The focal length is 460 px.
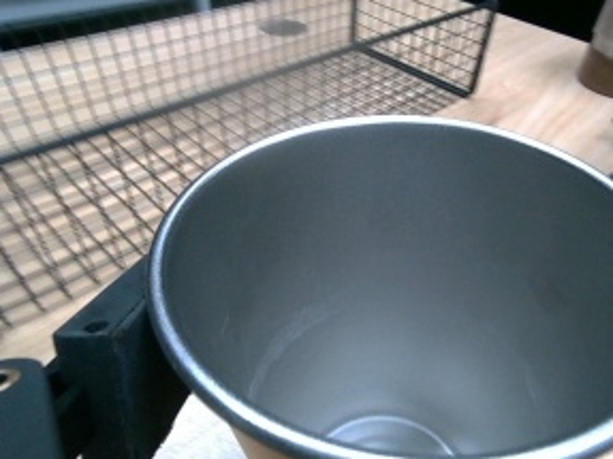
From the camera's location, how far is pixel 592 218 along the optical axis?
7.7 cm

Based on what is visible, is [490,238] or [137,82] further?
[137,82]

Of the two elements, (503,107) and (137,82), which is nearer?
(503,107)

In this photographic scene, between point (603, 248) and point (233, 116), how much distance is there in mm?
309

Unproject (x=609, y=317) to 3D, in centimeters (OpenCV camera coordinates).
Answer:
(5.1, 1.5, 7.3)

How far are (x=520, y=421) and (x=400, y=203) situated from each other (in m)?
0.055

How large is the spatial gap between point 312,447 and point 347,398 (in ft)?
0.308

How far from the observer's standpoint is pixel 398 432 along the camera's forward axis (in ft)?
0.444

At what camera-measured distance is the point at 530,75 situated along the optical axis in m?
0.422

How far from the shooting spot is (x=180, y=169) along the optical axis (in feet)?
0.996

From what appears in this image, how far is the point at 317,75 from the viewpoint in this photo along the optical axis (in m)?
0.408

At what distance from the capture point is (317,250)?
104 mm

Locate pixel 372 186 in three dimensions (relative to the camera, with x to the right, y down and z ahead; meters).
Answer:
(0.015, -0.009, 0.100)

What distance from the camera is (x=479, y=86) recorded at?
0.401m

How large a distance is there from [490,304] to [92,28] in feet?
7.216

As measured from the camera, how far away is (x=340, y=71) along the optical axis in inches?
16.36

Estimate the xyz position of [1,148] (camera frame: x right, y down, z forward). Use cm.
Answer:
(-20.1, -5.4, 32.5)

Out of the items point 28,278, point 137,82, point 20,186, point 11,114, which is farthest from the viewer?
point 137,82

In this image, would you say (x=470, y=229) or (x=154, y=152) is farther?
(x=154, y=152)

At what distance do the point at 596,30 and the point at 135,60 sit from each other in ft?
1.345

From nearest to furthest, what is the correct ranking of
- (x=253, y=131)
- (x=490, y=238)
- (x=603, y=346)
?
1. (x=603, y=346)
2. (x=490, y=238)
3. (x=253, y=131)

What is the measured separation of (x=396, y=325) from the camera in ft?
0.402

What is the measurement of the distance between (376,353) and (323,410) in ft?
0.074
